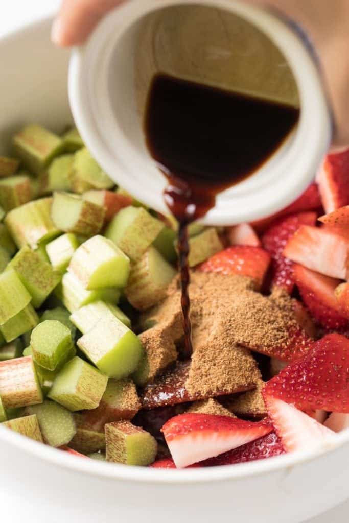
Measure the width of the green rhubarb cube @ (112, 347) from the image. In mm, please. -> 14 mm
is the brown sugar pile @ (218, 331) thinner than 20 mm across
(Y/N) -> N
Give the depth of the green rhubarb cube @ (112, 347) relative to the camera. In mm, please. -> 296 mm
How far off is the red strawberry half @ (208, 435) from whoever took this picture in mm? -> 276 mm
